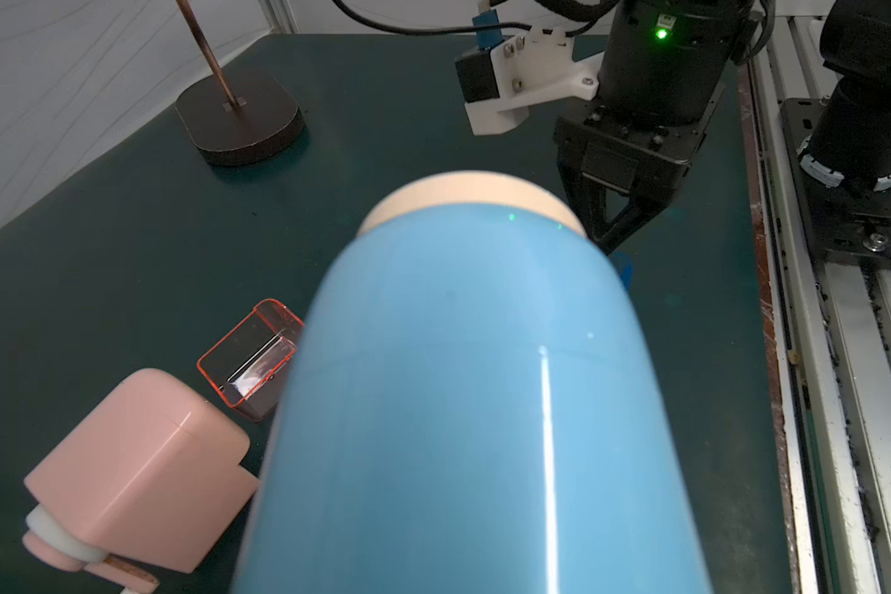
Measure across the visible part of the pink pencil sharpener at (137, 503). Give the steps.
Actual size ≈ 8.2 cm
Endpoints: (68, 434), (197, 563)
Apparent size = √((197 - 68)² + (563 - 434)²) = 182 px
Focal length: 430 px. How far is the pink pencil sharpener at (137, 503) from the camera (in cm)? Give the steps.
Distance from the camera = focal length · actual size / apparent size = 430 · 8.2 / 182 = 19.4 cm
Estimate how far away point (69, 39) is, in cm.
48.6
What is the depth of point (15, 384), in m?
0.314
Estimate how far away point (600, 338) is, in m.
0.068
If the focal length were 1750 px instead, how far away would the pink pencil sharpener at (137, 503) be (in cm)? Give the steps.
Distance from the camera = focal length · actual size / apparent size = 1750 · 8.2 / 182 = 78.8 cm
